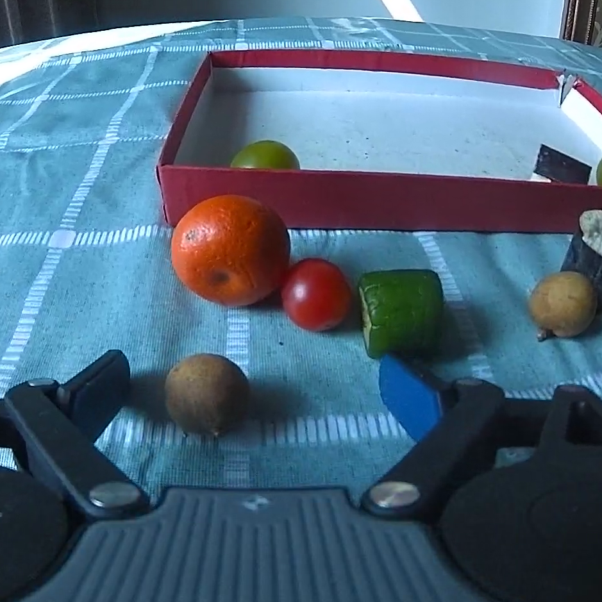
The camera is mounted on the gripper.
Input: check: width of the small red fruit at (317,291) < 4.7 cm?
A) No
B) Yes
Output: B)
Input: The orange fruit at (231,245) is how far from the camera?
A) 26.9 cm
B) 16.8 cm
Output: B)
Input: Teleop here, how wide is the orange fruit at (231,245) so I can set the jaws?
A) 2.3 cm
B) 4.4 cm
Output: B)
